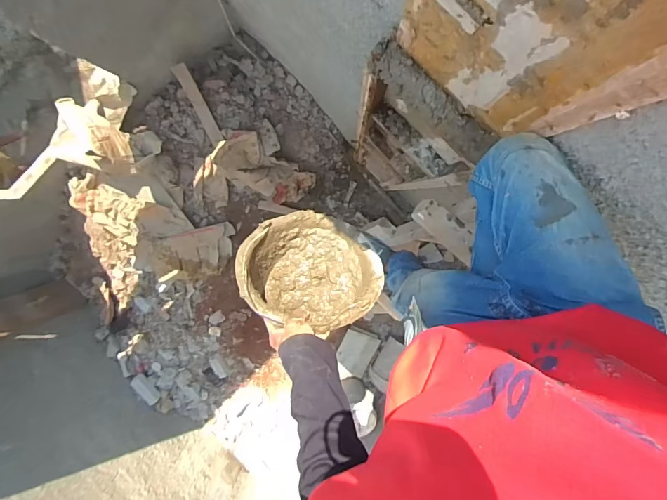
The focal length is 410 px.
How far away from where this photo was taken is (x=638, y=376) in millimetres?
327

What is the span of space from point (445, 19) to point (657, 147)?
1.087 ft

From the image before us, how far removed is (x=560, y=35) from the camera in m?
0.448

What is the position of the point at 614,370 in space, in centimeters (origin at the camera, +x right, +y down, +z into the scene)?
(23.2, 9.9, 33.7)

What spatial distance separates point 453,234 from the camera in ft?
3.153

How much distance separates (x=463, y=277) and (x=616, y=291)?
0.273 metres

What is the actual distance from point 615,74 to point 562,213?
7.95 inches

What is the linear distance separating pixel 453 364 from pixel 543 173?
325 millimetres

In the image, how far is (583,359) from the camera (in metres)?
0.371

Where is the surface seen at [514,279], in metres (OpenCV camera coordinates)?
(0.289, 0.046, 0.651)

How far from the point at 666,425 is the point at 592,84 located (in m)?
0.371

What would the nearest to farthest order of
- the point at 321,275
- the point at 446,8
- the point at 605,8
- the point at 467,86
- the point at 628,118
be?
the point at 605,8, the point at 628,118, the point at 446,8, the point at 467,86, the point at 321,275

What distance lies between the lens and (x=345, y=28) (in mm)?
1073

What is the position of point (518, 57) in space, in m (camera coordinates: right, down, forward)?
(0.245, -0.254, 0.540)

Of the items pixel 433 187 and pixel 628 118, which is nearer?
pixel 628 118

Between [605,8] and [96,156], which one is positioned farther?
[96,156]

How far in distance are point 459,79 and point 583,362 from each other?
0.539 meters

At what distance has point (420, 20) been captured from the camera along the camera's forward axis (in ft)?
2.178

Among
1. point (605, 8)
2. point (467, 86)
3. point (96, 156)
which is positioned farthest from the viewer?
point (96, 156)

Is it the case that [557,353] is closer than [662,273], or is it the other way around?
[557,353]

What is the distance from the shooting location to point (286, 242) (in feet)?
2.678

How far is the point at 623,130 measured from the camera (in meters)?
0.501

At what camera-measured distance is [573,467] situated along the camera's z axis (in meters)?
0.230
